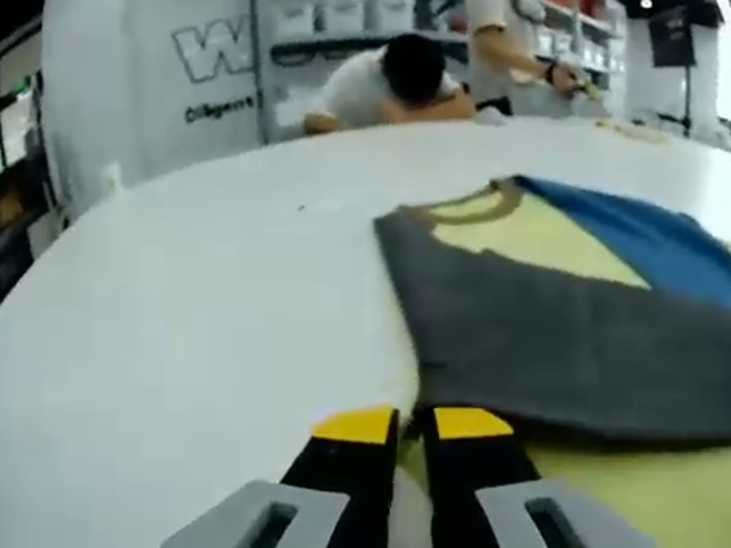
The spot at pixel (534, 480) has a depth from the camera of 55 millimeters.
The spot at pixel (581, 503) has a depth from the camera of 45 millimeters.
The spot at pixel (453, 452) has a depth from the camera of 75 millimeters.
The spot at pixel (253, 495) has a depth from the camera of 58 millimeters.
The spot at pixel (452, 429) has a depth from the camera of 86 millimeters.
The spot at pixel (273, 491) has a depth from the camera of 60 millimeters.
